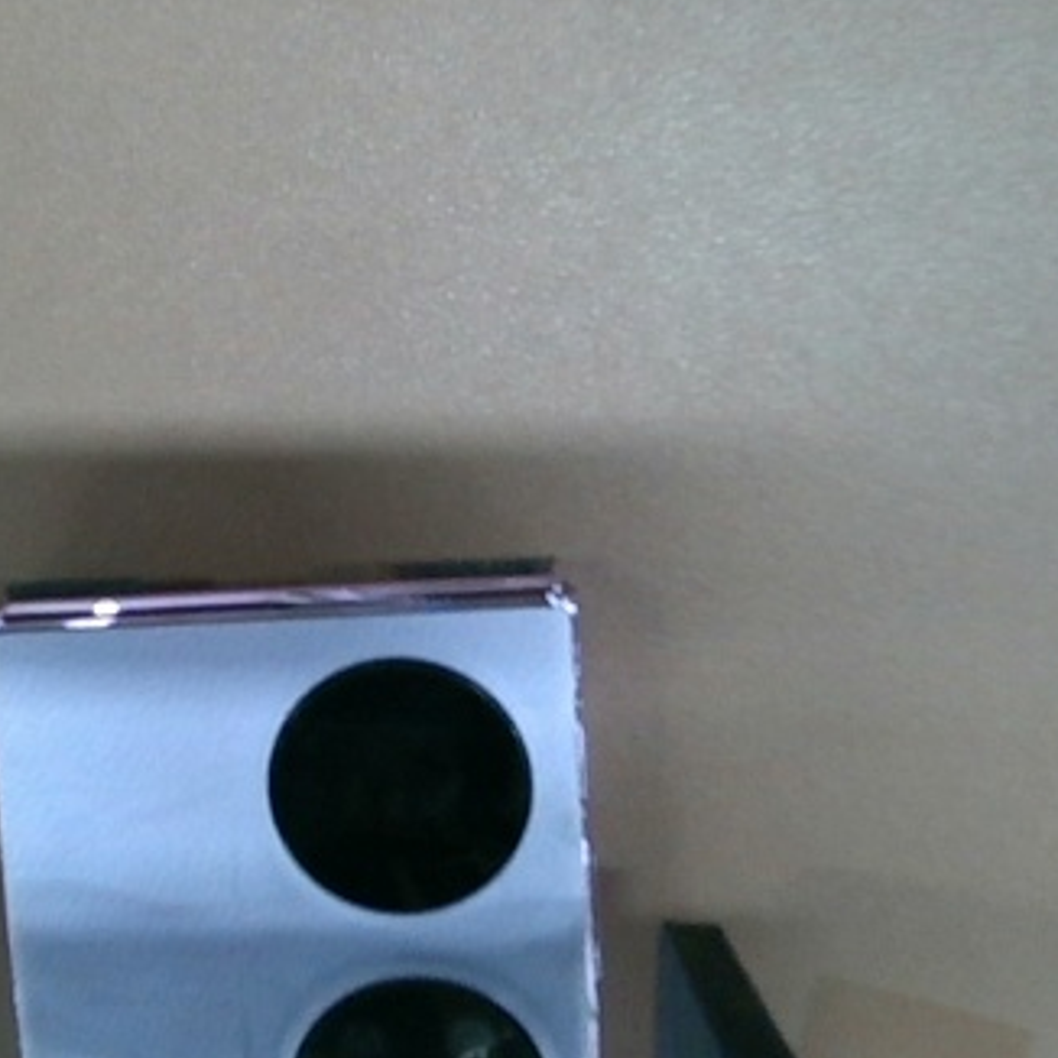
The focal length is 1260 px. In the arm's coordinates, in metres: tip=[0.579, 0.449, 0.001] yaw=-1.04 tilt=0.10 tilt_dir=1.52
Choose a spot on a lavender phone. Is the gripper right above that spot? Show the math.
Lavender phone: at (290, 916)
Where the gripper would land: (298, 949)
Gap right in the image ≈ 0.001 m
Gap up in the image ≈ 0.009 m
Image right, in the arm's axes = (cos(yaw), sin(yaw)) = (cos(-1.04), sin(-1.04)) = (0.506, -0.862)
Image up, in the arm's axes = (-sin(yaw), cos(yaw)) = (0.862, 0.506)
Move = gap right × image right + gap up × image up = 0.001 × (0.506, -0.862) + 0.009 × (0.862, 0.506) = (0.008, 0.004) m
New position = tip + move = (0.579, 0.449) + (0.008, 0.004) = (0.587, 0.453) m
Distance to move = √(0.008² + 0.004²) = 0.009 m
Lined up (within 0.02 m)? 0.009 < 0.02, so yes
